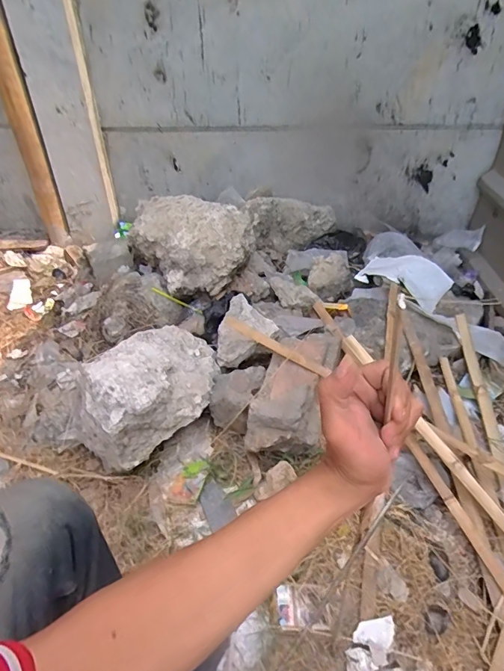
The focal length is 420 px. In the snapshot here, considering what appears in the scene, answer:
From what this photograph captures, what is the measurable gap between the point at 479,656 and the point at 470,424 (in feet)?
1.52

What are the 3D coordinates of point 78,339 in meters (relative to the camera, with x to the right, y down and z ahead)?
(-0.495, 0.012, 1.213)

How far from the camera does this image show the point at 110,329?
1154mm

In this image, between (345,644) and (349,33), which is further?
(349,33)

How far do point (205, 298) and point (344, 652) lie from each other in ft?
2.90

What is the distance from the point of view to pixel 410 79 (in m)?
1.28

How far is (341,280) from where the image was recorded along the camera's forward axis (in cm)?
129.4

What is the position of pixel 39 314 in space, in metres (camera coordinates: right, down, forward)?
(-0.657, -0.064, 1.310)

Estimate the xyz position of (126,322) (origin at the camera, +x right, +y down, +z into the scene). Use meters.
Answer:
(-0.345, -0.036, 1.161)

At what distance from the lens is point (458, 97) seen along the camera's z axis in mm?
1298

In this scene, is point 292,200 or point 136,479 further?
point 292,200

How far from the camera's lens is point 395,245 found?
4.797 ft

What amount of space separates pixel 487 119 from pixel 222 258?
0.96m

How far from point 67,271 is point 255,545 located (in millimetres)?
1341

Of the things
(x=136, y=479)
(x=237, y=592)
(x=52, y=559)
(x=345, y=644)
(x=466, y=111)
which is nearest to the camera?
(x=237, y=592)

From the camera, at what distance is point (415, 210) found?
1.53 m

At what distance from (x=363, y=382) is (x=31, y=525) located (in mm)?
325

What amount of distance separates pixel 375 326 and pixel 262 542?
96.3cm

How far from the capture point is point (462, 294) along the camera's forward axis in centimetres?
133.3

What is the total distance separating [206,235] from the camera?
1.20 m

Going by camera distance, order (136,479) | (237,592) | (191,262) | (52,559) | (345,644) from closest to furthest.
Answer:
1. (237,592)
2. (52,559)
3. (345,644)
4. (136,479)
5. (191,262)

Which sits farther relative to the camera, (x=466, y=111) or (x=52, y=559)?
(x=466, y=111)

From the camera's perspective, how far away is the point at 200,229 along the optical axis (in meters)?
1.21
